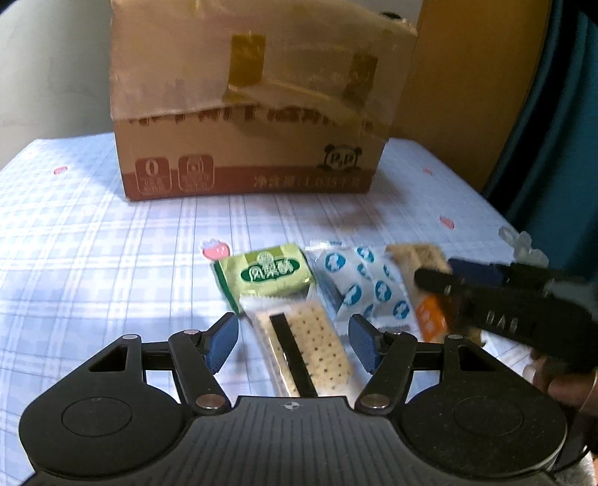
Prompt: Depth of the surface at <62, 231> from the viewer?
Response: around 21.7 centimeters

Prompt: Can you estimate how far the surface at <215, 134> is from the surface at <530, 321>?
Response: around 28.4 centimeters

Prompt: Now find how far the surface at <62, 231> is from the surface at <492, 412>.
Response: around 34.4 centimeters

Prompt: What's the distance to the surface at <492, 412> from the camera position?
Response: around 4.6 centimeters

Prompt: What distance is there between the surface at <142, 95> and the surface at <420, 221>?
Response: around 34.8 centimeters

Prompt: In this picture, how far from the camera is the surface at <420, 221>?
Response: around 34.1 centimeters

Prompt: For my depth test, please say which of the surface at <142, 95> and the surface at <530, 321> is the farther object.
Response: the surface at <142, 95>

